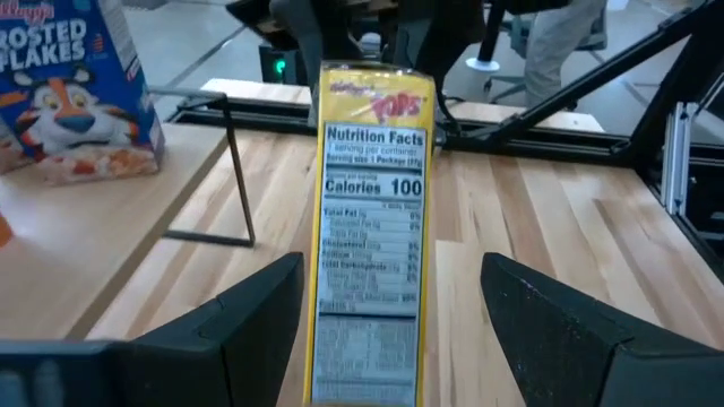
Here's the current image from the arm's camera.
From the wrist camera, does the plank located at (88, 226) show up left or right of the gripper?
left
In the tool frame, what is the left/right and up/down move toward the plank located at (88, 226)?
left: 180 millimetres / down: 33 millimetres
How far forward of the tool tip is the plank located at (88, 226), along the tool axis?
108 millimetres
